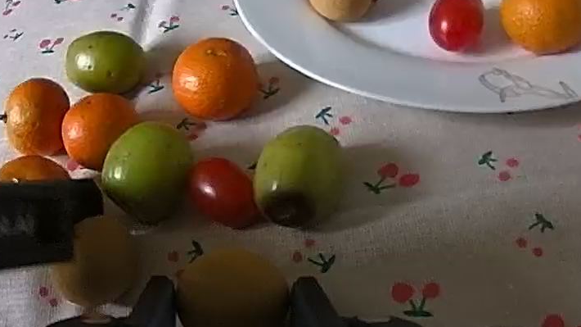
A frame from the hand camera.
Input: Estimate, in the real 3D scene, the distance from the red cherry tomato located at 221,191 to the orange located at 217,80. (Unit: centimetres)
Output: 4.7 cm.
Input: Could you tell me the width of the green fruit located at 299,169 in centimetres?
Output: 2.7 cm.
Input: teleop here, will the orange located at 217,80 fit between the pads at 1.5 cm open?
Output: No.
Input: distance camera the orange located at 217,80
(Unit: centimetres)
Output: 21.7 cm.
